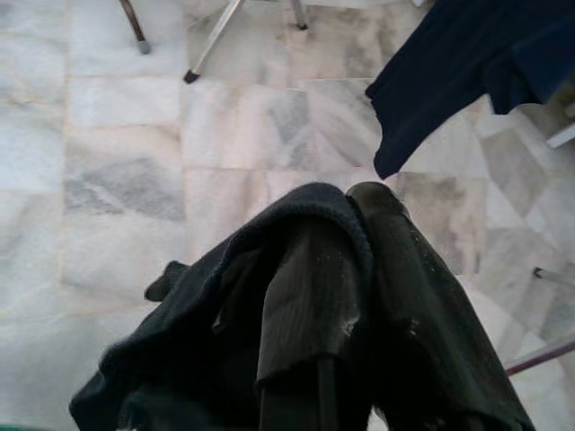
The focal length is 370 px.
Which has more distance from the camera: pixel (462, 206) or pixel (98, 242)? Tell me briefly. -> I'd go with pixel (462, 206).
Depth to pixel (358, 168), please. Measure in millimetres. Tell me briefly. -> It's roughly 1026 mm from the lens.
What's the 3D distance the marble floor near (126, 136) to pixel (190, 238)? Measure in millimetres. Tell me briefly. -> Estimated: 289 mm.
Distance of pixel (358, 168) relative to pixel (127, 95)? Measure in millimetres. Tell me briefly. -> approx 627 mm
